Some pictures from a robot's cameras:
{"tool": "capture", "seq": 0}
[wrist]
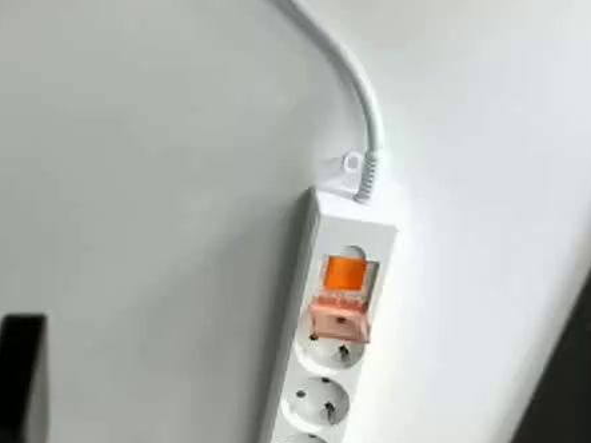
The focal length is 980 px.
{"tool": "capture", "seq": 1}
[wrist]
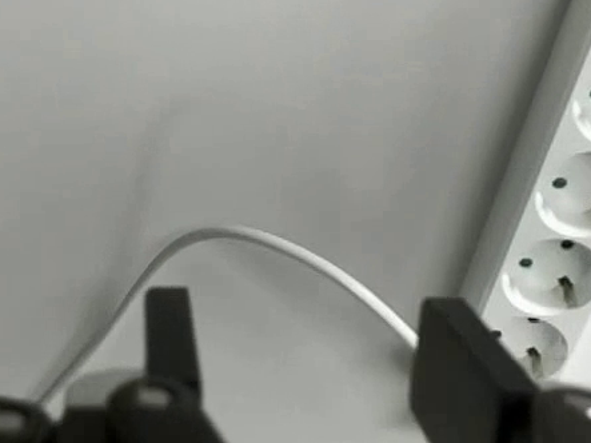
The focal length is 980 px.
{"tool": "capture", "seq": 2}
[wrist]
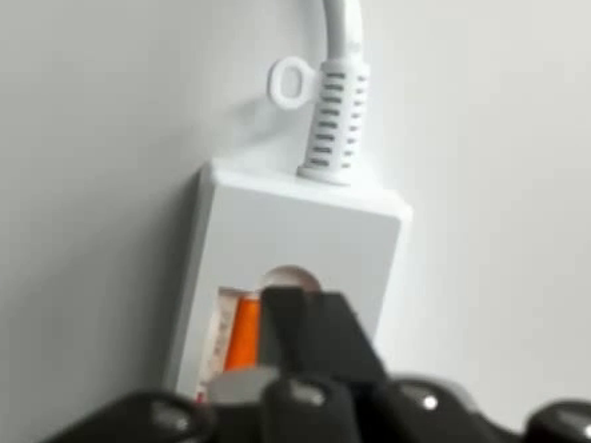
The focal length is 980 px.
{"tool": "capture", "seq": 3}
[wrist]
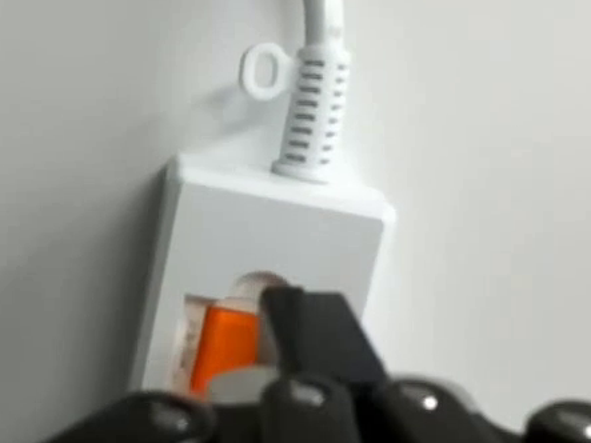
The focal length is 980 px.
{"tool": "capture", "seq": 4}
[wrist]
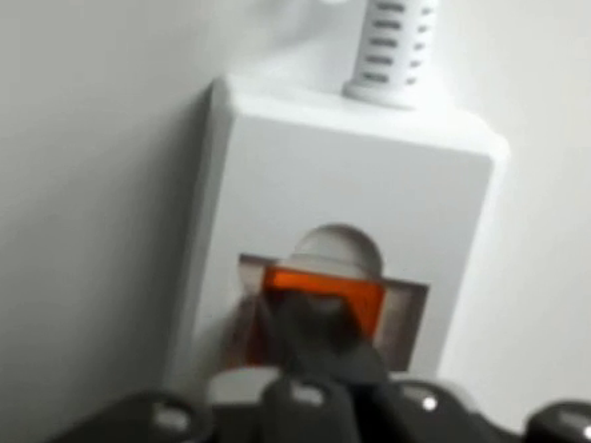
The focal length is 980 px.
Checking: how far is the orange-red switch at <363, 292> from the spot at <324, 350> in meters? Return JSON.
{"result_m": 0.029}
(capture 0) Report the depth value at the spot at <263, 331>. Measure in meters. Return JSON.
{"result_m": 0.625}
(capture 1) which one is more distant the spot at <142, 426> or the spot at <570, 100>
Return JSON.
{"result": "spot at <570, 100>"}
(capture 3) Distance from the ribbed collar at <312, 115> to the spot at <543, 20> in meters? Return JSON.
{"result_m": 0.059}
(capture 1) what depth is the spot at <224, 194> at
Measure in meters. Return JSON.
{"result_m": 0.484}
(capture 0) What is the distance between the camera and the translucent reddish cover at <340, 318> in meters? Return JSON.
{"result_m": 0.575}
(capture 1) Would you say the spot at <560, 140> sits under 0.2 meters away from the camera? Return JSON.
{"result": false}
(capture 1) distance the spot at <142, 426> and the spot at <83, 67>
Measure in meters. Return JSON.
{"result_m": 0.359}
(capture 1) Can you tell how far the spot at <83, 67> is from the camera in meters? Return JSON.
{"result_m": 0.453}
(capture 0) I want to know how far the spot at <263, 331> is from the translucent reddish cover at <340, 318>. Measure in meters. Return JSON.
{"result_m": 0.069}
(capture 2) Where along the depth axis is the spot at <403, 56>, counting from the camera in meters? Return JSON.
{"result_m": 0.258}
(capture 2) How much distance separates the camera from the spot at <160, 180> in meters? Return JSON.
{"result_m": 0.259}
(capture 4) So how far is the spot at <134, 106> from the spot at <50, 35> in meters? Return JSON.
{"result_m": 0.022}
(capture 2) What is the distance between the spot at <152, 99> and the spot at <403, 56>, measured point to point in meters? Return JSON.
{"result_m": 0.065}
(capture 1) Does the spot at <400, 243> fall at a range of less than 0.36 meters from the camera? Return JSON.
{"result": false}
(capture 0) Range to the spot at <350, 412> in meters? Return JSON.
{"result_m": 0.602}
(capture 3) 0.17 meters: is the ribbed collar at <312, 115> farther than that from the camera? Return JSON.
{"result": true}
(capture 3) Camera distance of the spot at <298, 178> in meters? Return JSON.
{"result_m": 0.226}
